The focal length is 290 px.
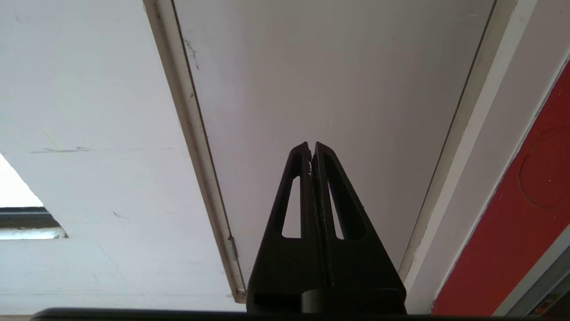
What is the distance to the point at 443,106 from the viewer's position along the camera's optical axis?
1.830 ft

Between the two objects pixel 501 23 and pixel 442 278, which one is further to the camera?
pixel 442 278

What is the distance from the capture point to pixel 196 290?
37.26 inches

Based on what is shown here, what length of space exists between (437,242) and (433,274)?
154 millimetres

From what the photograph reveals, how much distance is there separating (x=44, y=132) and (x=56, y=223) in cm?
36.6

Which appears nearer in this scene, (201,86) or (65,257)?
(201,86)

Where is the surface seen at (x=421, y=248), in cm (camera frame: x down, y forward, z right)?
(23.3, 80.2, 37.6)

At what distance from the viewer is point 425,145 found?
614mm

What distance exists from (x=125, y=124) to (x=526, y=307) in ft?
2.900

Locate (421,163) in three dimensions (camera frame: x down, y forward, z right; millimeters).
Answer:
(-3, 642, 300)

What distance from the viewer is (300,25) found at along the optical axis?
1.560 ft

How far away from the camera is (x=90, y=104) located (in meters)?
0.533

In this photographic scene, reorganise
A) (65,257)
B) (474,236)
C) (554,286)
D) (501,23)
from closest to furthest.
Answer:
(501,23) → (554,286) → (474,236) → (65,257)

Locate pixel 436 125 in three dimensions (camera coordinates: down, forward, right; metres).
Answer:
(-0.079, 0.583, 0.302)

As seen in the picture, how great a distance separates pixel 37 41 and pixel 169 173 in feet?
1.030

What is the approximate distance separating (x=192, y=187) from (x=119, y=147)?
0.170 metres

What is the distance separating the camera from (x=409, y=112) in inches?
22.28

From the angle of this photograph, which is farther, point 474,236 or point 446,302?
point 446,302

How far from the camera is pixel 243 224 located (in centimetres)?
78.4

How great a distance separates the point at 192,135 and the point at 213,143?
0.046m

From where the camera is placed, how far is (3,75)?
50.3 cm

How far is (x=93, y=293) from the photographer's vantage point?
38.53 inches

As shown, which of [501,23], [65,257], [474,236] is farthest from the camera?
[65,257]
